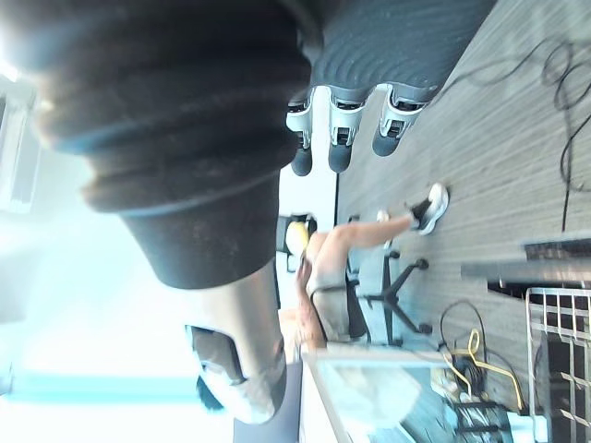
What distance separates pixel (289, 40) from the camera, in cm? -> about 6.1 centimetres
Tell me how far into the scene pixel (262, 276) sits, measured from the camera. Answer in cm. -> about 8.6 centimetres
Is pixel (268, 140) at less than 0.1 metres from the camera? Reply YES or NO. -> YES
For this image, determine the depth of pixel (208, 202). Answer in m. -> about 0.065 metres
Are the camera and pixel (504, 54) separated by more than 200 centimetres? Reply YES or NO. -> NO
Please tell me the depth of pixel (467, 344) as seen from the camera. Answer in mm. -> about 1302 millimetres
